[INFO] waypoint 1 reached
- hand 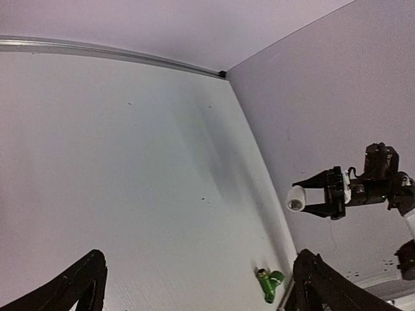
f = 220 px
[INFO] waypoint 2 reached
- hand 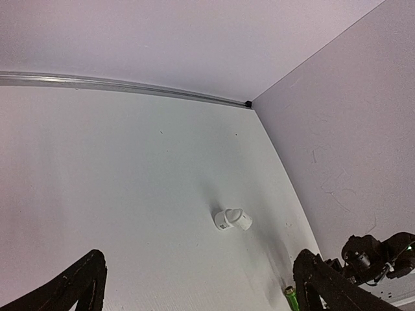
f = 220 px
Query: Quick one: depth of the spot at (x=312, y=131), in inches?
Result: 27.2 inches
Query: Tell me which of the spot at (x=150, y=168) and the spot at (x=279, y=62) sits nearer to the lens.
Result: The spot at (x=150, y=168)
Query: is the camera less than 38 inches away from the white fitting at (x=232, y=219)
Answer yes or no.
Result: Yes
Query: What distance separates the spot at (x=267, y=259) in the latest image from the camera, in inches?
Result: 18.0 inches
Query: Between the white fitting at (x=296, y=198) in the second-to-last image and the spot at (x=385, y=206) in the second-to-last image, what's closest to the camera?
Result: The white fitting at (x=296, y=198) in the second-to-last image
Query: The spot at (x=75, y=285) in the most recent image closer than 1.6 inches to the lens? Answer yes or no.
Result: No
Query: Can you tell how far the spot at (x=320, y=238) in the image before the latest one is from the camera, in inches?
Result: 26.6 inches
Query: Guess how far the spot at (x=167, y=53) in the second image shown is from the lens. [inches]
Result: 17.6 inches
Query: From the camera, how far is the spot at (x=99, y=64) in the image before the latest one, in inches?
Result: 13.6 inches
